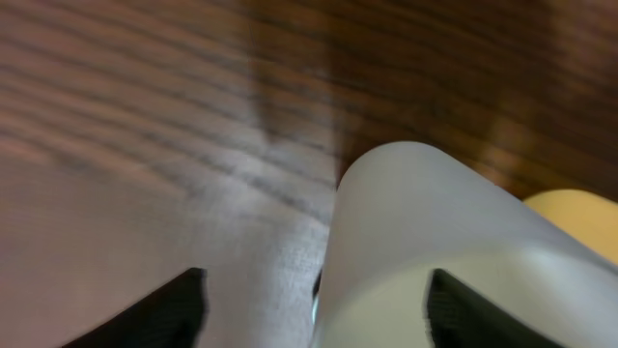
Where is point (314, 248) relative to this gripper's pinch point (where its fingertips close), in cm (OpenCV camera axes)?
(0.3, 0.5, 6.9)

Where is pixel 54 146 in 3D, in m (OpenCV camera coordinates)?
(-0.118, -0.013, 0.143)

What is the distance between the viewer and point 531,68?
0.405ft

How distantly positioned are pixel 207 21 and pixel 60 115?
0.261ft

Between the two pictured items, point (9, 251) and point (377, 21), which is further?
point (9, 251)

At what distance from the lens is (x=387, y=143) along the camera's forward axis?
0.451 ft

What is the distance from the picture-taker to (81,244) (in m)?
0.166

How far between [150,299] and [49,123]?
0.116 meters

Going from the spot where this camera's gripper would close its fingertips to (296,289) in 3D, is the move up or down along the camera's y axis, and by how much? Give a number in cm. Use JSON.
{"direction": "down", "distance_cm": 3.1}

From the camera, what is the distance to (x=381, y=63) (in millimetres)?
124

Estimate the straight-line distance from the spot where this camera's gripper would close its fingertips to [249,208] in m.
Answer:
0.068

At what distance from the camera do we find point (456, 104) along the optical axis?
0.131 m

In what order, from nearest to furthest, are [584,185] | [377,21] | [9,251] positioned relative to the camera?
[377,21] < [584,185] < [9,251]

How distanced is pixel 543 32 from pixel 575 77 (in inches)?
0.97

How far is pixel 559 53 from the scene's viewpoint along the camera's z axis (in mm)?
121

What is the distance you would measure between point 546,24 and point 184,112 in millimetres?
147

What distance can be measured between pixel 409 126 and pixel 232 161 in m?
0.081

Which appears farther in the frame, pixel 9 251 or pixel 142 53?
pixel 9 251

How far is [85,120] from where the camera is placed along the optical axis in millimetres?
137

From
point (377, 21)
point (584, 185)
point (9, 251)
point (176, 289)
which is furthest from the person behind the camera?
point (9, 251)

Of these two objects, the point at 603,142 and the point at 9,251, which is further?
the point at 9,251

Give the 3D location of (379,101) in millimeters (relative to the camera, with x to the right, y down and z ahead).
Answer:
(29, -30, 131)

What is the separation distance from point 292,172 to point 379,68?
5.9 centimetres

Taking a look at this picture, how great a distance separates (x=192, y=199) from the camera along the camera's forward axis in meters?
0.153

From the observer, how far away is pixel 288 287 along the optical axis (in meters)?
0.176

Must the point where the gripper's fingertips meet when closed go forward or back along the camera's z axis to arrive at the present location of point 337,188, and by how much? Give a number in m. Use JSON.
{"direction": "forward", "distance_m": 0.053}

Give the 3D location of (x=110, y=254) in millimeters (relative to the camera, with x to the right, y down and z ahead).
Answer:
(-109, 44, 169)
